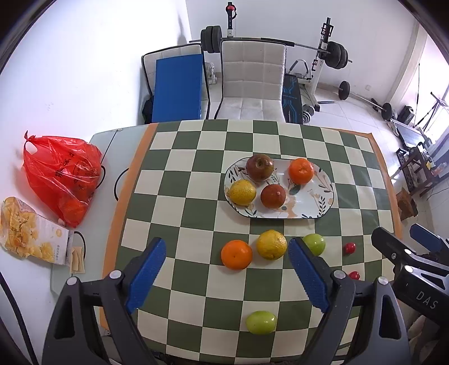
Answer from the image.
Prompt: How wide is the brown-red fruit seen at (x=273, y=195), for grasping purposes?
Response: 54 millimetres

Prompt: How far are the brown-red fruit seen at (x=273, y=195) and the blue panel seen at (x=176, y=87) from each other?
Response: 853 millimetres

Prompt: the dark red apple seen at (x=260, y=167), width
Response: 63 millimetres

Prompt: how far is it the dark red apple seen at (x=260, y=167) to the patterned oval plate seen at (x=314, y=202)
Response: 159 millimetres

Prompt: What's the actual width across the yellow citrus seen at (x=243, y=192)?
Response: 55 millimetres

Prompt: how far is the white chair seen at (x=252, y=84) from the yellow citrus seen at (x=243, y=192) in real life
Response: 906 millimetres

